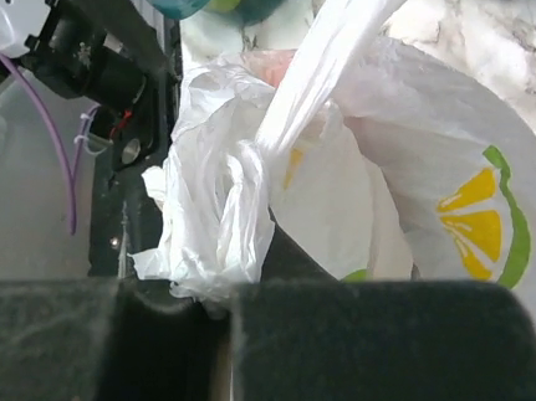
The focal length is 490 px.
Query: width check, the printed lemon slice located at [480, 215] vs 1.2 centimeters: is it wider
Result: yes
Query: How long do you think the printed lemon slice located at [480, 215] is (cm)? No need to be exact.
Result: 4 centimeters
